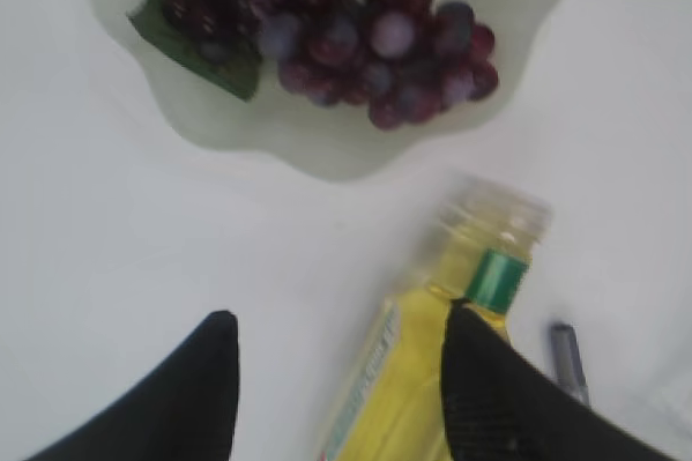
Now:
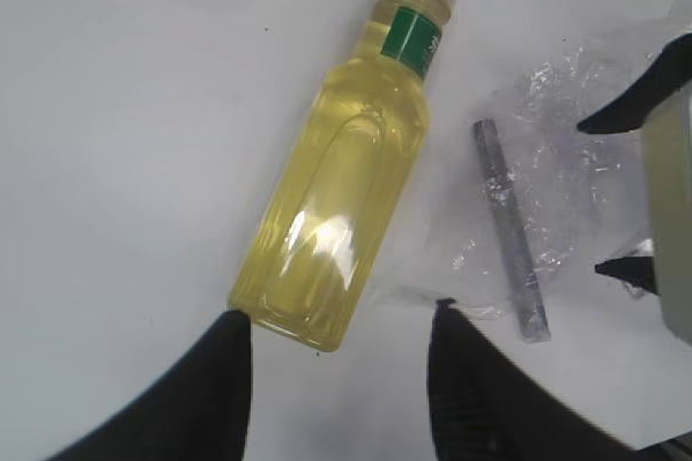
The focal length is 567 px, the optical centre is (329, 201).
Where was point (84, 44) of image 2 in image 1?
[157, 245]
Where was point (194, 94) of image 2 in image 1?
[265, 296]
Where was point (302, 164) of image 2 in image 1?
[375, 421]
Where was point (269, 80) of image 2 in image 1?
[341, 281]
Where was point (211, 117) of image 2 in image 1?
[282, 319]
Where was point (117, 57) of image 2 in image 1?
[189, 258]
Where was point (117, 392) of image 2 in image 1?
out of view
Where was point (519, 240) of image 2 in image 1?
hidden
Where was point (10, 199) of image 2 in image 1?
[91, 400]
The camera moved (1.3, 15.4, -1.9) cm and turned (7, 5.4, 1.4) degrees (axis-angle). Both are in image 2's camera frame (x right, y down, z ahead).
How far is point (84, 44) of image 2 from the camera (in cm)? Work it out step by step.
Match in image 1: (157, 245)
Lens distortion: small
Corrected for the turn = (157, 245) rotated by (-7, -5.4, -1.4) degrees = (95, 324)
Parallax in y = 324 - 44 = 280 px
Pixels from centre = 324 - 201 = 123 px
Depth = (focal length · move down - pixels from centre · move ahead) / parallax = (567 · 15.4 - 123 · (-1.9)) / 280 = (8731.8 - (-233.7)) / 280 = 8965.5 / 280 = 32.0 cm
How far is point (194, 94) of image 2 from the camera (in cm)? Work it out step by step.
Match in image 1: (265, 296)
Lens distortion: small
Corrected for the turn = (265, 296) rotated by (-7, -5.4, -1.4) degrees = (211, 373)
Parallax in y = 373 - 94 = 279 px
Pixels from centre = 373 - 201 = 172 px
Depth = (focal length · move down - pixels from centre · move ahead) / parallax = (567 · 15.4 - 172 · (-1.9)) / 279 = (8731.8 - (-326.8)) / 279 = 9058.6 / 279 = 32.5 cm
